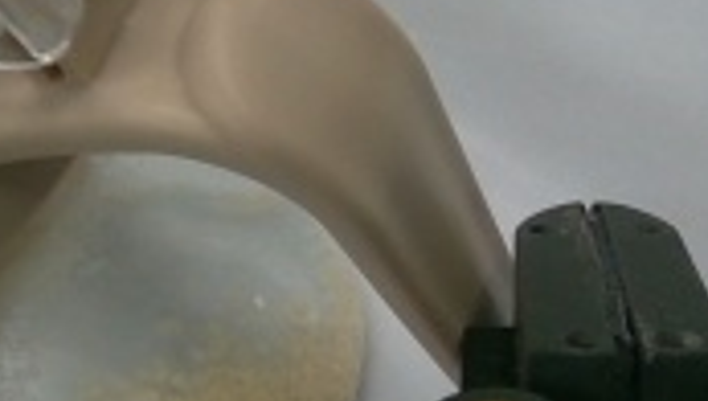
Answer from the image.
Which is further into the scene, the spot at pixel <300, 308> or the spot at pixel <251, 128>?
The spot at pixel <300, 308>

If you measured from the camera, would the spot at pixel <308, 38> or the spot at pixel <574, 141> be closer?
The spot at pixel <308, 38>

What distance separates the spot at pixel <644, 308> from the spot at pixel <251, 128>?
4 centimeters

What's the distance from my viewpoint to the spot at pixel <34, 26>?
6 centimeters

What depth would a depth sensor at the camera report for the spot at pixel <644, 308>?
7 centimeters

